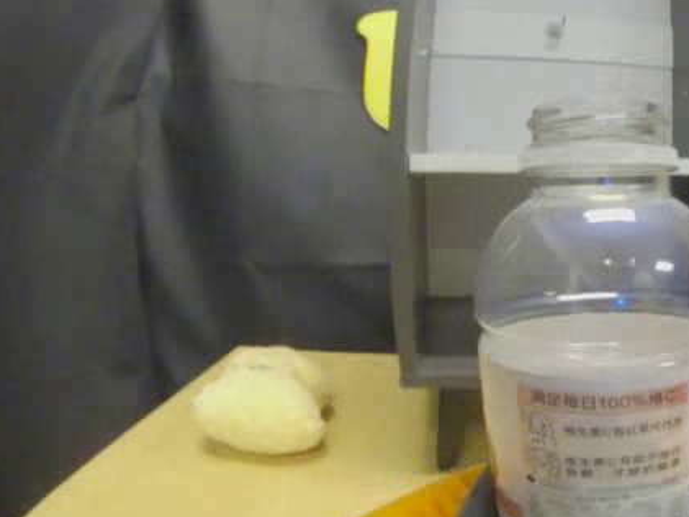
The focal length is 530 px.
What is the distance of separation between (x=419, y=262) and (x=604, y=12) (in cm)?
50.9

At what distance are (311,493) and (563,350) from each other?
454mm

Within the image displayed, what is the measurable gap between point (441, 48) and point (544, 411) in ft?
2.305

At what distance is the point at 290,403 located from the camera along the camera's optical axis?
21.67 inches

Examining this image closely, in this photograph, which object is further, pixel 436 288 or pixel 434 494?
pixel 436 288

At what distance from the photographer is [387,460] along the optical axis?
53.1 cm

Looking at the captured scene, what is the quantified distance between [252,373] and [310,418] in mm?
80

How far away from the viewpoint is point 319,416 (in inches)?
22.58

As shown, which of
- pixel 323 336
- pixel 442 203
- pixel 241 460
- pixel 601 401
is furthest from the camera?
pixel 323 336

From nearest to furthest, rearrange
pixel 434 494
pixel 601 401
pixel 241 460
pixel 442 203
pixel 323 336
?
pixel 601 401 < pixel 434 494 < pixel 241 460 < pixel 442 203 < pixel 323 336

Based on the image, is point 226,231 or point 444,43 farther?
point 226,231

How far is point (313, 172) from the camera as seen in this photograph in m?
1.051

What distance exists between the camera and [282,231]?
3.522 feet

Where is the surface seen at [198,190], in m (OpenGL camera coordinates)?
(-0.325, 0.146, -1.101)

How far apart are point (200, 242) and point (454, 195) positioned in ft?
2.104

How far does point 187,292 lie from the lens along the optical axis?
1.138m

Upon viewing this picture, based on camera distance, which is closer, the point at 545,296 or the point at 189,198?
the point at 545,296

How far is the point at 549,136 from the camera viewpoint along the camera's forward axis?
113 millimetres

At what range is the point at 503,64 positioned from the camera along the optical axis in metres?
0.673

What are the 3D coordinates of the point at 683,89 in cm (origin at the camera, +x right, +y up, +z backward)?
(45.5, 26.9, -57.3)

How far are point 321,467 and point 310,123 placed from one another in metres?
0.758

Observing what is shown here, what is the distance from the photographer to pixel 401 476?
0.495 m

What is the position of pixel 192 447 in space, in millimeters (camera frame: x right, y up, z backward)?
(-203, -243, -565)
